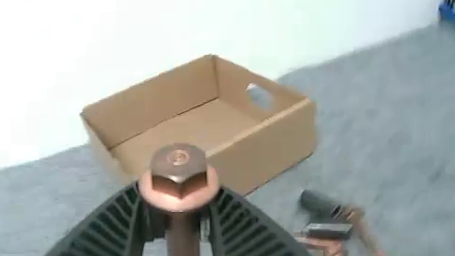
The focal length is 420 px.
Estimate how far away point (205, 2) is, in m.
0.533
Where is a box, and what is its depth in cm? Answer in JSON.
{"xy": [210, 112], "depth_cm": 55.7}
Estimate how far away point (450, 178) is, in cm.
39.2
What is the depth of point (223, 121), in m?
0.533
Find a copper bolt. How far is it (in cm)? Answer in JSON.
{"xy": [354, 213], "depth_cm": 35.9}
